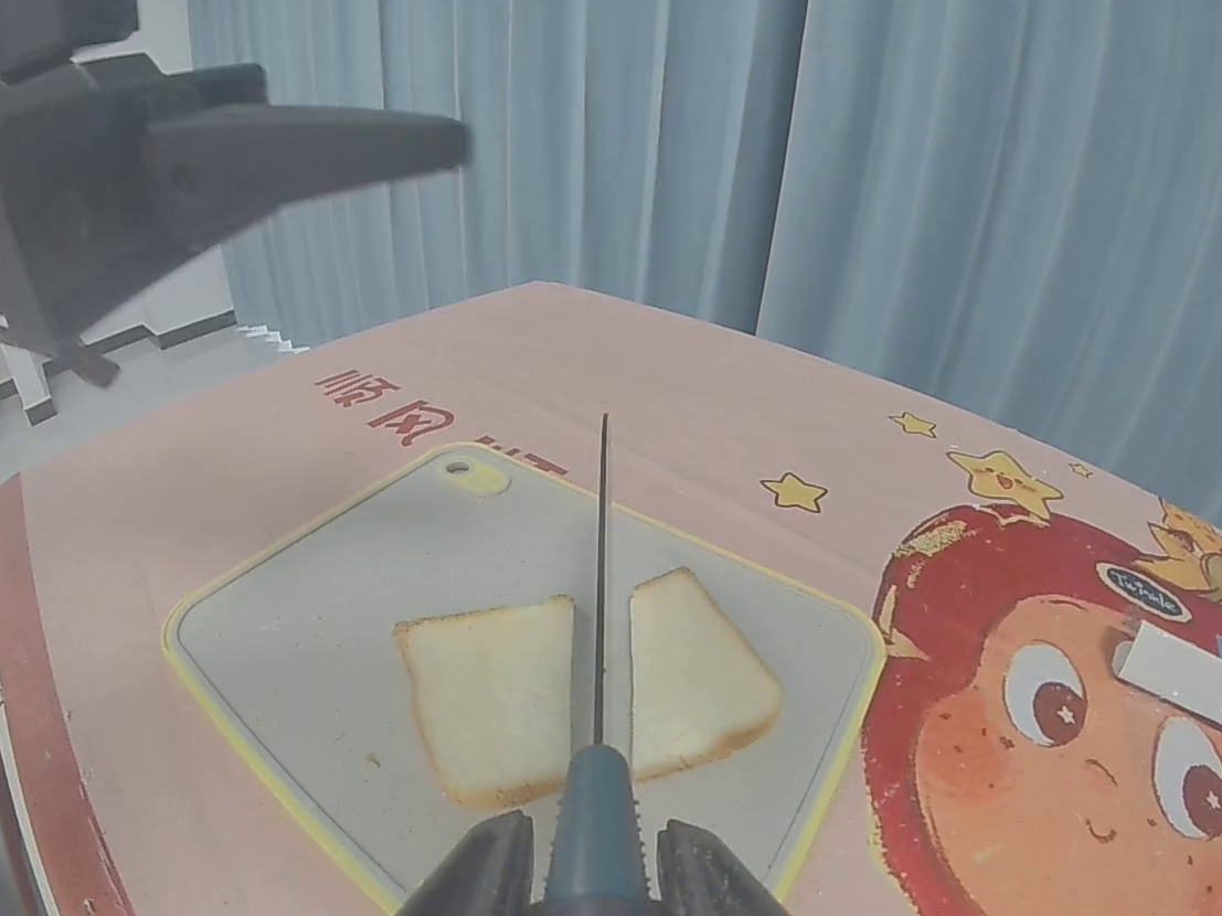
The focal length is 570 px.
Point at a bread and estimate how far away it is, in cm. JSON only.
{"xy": [707, 694], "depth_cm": 19.9}
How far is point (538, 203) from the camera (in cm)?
122.0
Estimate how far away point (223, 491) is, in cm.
29.3
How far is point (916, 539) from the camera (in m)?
0.284
